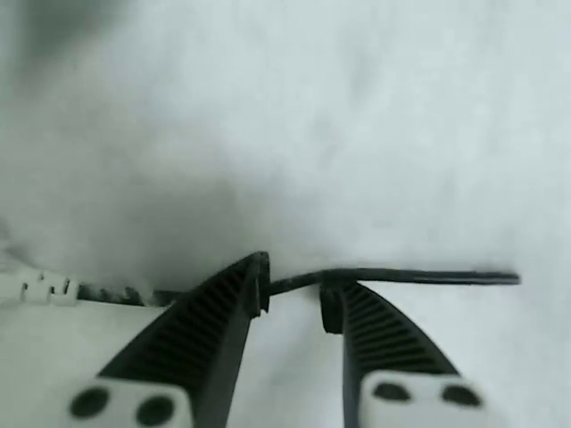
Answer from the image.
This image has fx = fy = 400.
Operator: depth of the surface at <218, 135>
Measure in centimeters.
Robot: 11.7 cm
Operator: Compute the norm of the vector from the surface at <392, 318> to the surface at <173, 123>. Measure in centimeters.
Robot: 8.1 cm
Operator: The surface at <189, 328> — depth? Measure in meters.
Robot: 0.097 m
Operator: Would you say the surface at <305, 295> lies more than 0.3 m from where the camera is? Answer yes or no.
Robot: no
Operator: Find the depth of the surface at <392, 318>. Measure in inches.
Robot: 3.9 in
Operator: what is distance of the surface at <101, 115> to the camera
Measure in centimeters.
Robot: 11.7 cm
